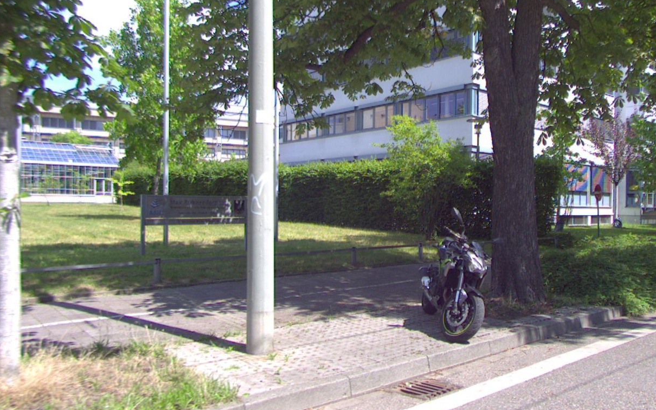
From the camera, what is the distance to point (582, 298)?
842 centimetres

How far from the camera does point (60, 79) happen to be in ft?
15.1

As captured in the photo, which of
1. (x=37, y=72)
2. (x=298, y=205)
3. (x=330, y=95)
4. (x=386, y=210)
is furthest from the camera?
(x=298, y=205)

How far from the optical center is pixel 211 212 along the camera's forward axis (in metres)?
13.2

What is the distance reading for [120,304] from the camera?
25.7ft

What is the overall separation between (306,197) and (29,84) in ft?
75.1

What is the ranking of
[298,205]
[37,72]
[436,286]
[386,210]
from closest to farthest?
[37,72] < [436,286] < [386,210] < [298,205]

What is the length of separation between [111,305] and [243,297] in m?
1.90

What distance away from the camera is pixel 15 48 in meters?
3.88

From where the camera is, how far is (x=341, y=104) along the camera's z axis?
34.5 metres

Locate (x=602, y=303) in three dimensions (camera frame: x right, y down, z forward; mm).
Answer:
(4202, 1449, 8012)

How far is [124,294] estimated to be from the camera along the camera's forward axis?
8.40 metres

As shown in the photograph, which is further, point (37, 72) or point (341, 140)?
point (341, 140)

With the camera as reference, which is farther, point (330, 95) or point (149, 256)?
point (149, 256)

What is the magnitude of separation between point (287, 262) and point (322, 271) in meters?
0.96

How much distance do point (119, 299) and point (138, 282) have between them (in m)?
0.91

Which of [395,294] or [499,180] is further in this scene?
[395,294]

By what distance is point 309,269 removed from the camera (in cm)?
1088

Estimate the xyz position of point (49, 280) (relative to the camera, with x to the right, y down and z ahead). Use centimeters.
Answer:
(-439, 114, 873)

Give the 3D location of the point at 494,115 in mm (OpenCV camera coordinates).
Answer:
(2461, -1268, 7843)

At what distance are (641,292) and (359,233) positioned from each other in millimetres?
13850

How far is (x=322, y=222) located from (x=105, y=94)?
21.5 metres

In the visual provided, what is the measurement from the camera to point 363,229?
23795 millimetres
